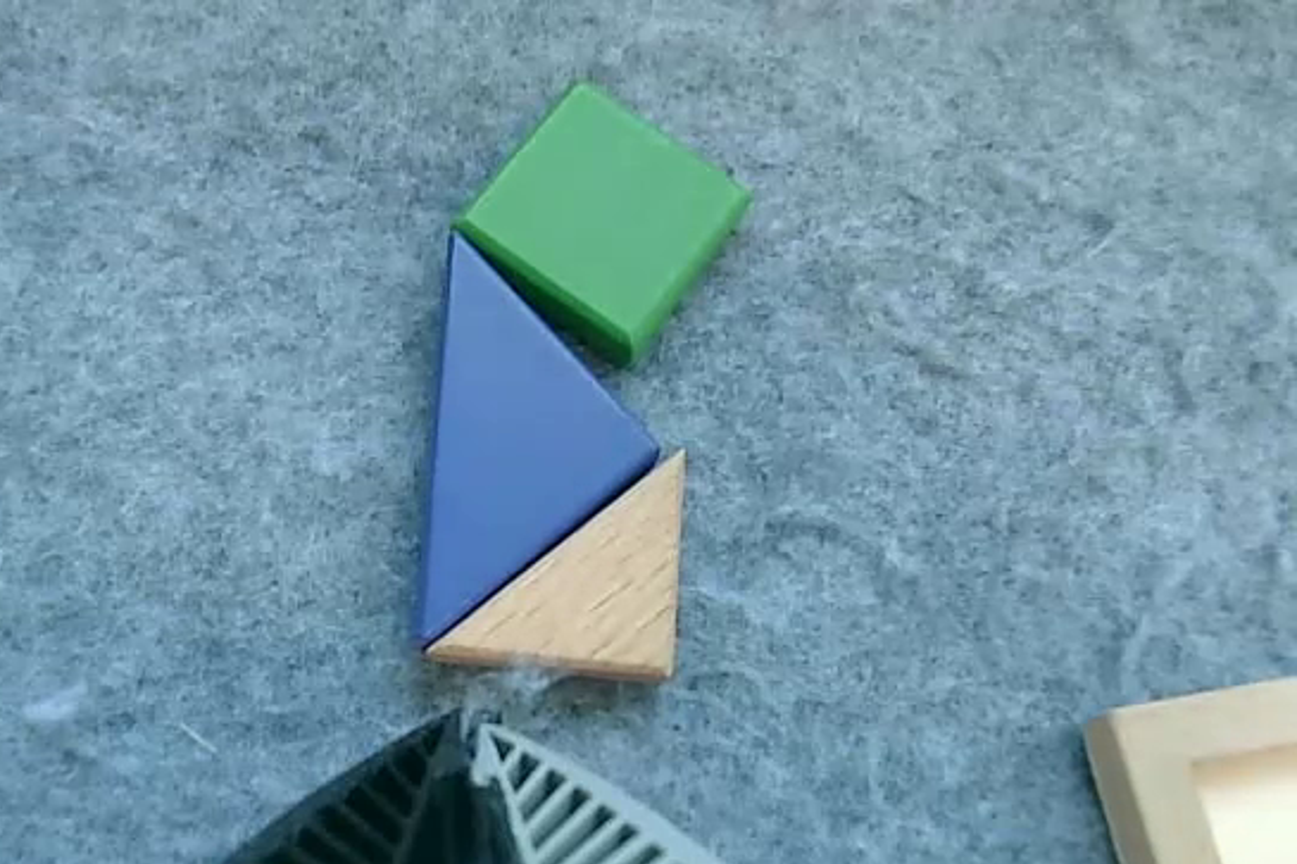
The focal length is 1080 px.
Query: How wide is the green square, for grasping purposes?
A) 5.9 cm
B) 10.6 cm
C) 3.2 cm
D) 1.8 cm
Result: C
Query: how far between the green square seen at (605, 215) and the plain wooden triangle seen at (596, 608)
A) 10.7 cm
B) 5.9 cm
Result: B
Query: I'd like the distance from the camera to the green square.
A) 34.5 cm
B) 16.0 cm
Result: B
